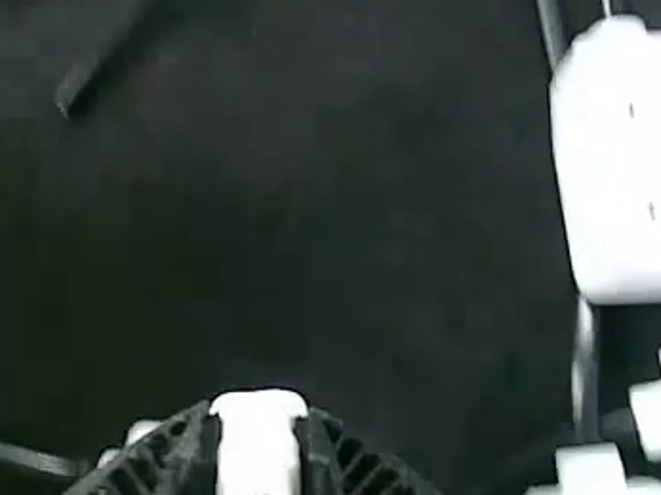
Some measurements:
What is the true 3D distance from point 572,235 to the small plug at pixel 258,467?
Straight line: 0.085 m.
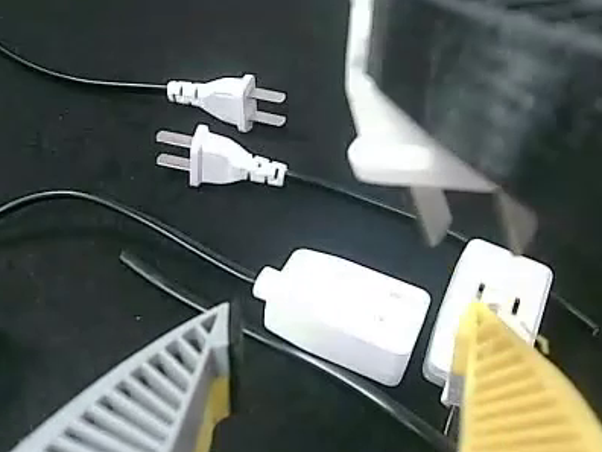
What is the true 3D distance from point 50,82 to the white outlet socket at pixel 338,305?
Straight line: 0.182 m.
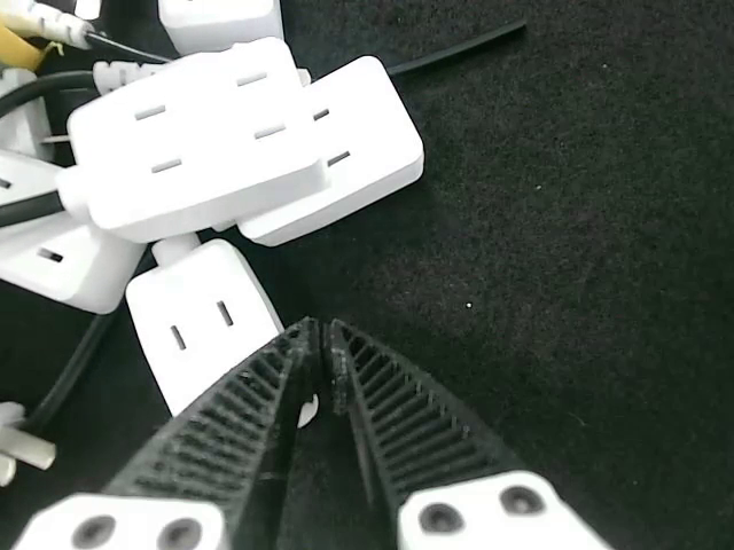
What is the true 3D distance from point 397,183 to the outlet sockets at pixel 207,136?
Straight line: 0.048 m.
